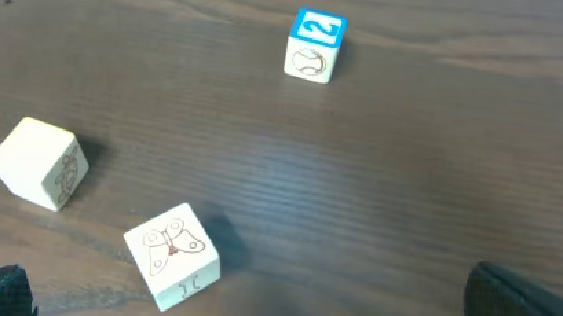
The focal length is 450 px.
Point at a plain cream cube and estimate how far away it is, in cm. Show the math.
Location: (40, 161)
Edge pixels: (7, 136), (75, 187)
Size in pixels = √((75 - 7)² + (187 - 136)²) = 85 px
Physical size ≈ 4.0 cm
Depth = focal length × physical size / size in pixels = 450 × 4.0 / 85 = 21.2 cm
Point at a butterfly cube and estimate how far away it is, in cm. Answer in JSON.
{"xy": [172, 254], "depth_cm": 18.1}
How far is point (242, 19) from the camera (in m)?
0.309
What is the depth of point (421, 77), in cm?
28.2
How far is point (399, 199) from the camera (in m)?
0.230
